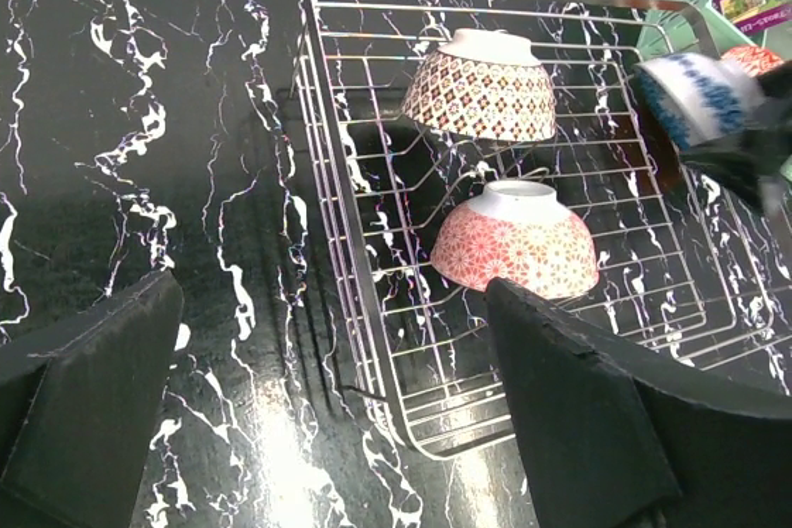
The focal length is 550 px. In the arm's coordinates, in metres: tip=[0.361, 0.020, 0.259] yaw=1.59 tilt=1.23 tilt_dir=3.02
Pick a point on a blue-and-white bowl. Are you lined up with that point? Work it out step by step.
Blue-and-white bowl: at (699, 96)
Where the gripper would land if lowered straight down: (204, 358)
Offset right in the picture ≈ 0.325 m
Offset up in the picture ≈ 0.191 m
Picture right, in the arm's axes = (cos(yaw), sin(yaw)) = (cos(1.59), sin(1.59)) = (-0.019, 1.000)
Picture up, in the arm's axes = (-sin(yaw), cos(yaw)) = (-1.000, -0.019)
Move = offset right × picture right + offset up × picture up = 0.325 × (-0.019, 1.000) + 0.191 × (-1.000, -0.019) = (-0.197, 0.321) m
New position = tip + move = (0.361, 0.020) + (-0.197, 0.321) = (0.164, 0.341) m
Length of the move = √((-0.197)² + 0.321²) = 0.377 m
Lined up (within 0.02 m)? 0.377 ≥ 0.02, so no
